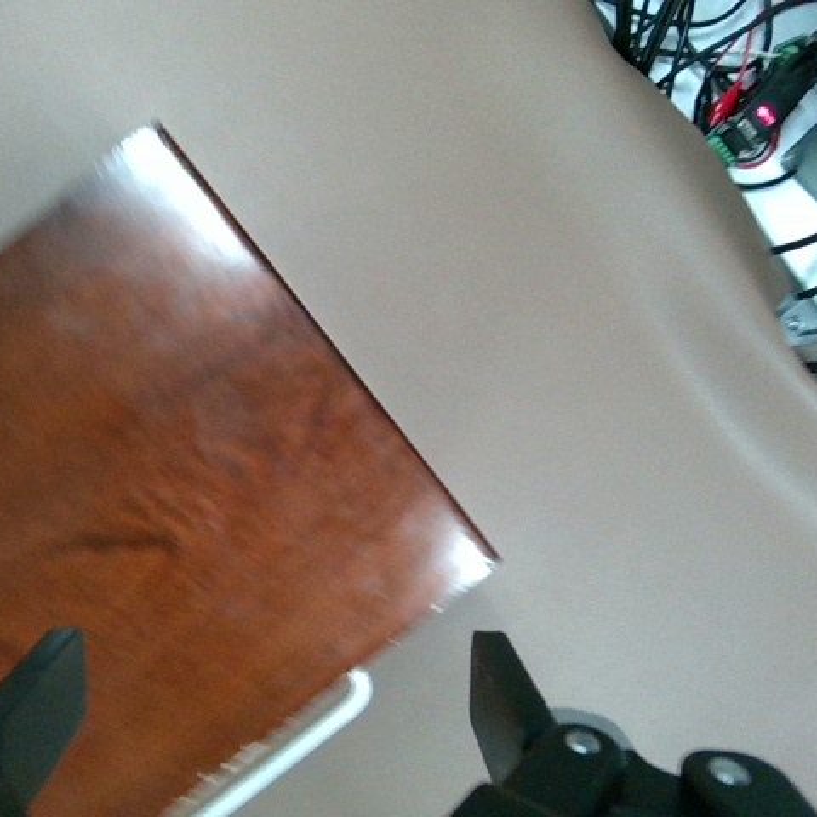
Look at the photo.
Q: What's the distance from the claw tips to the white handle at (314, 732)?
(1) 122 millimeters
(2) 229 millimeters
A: (2) 229 millimeters
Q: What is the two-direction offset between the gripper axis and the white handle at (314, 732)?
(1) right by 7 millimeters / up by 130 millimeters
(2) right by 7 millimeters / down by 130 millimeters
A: (2) right by 7 millimeters / down by 130 millimeters
